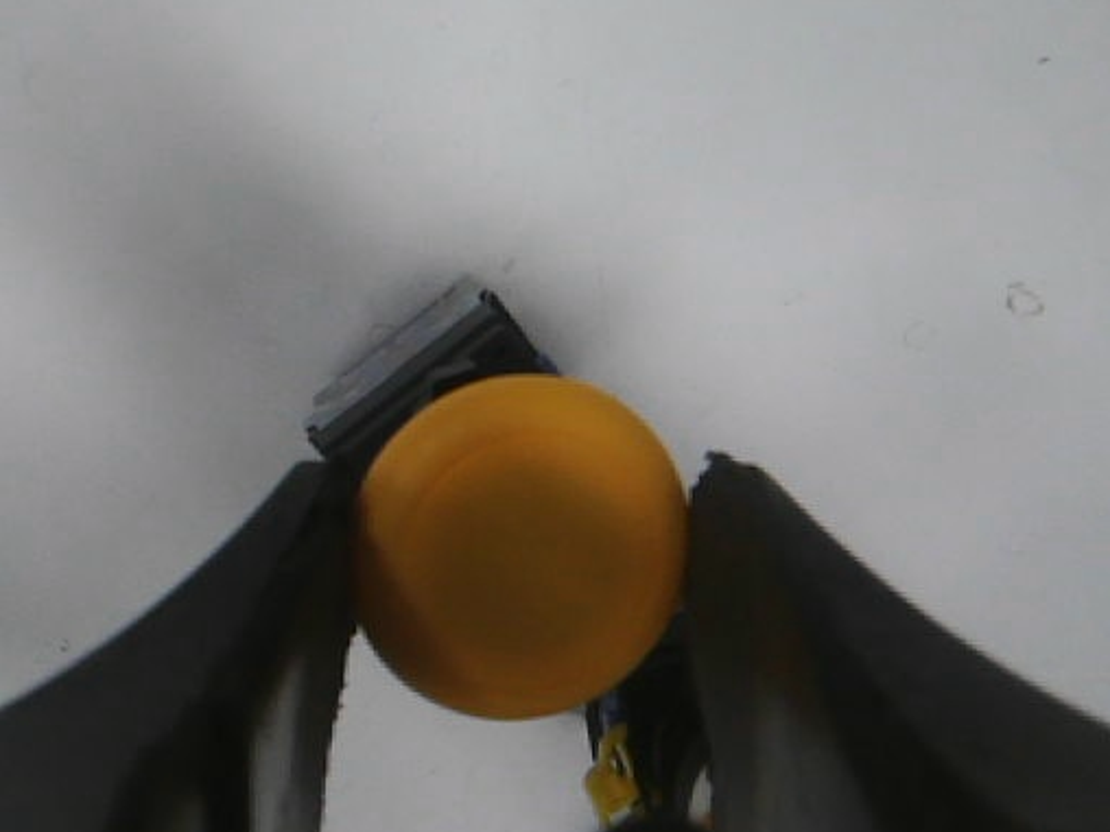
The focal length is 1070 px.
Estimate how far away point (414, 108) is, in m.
0.186
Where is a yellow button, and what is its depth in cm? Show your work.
Pixel: (525, 509)
Endpoints: (521, 376), (521, 717)
Apparent size = 717 - 376 = 341 px
Actual size: about 3.8 cm
Distance from the camera = focal length * actual size / apparent size = 1070 * 3.8 / 341 = 11.9 cm
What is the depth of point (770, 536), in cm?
10.3
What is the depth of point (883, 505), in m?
0.215
